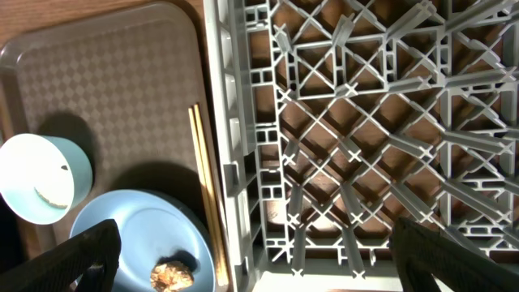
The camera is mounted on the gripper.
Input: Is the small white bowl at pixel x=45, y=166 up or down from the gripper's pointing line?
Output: Move down.
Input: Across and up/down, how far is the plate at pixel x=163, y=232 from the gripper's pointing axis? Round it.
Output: Move the gripper 13 centimeters left and 19 centimeters down.
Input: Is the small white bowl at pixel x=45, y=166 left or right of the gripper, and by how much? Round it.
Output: Probably 30 centimeters left.
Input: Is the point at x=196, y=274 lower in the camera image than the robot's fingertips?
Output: Yes.
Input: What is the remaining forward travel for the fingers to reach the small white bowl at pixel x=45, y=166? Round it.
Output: 25 centimeters from the fingertips.
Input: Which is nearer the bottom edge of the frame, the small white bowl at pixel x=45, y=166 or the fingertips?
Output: The fingertips are nearer the bottom of the frame than the small white bowl at pixel x=45, y=166.
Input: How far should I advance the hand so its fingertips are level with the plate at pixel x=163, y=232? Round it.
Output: That'd be 21 centimeters.
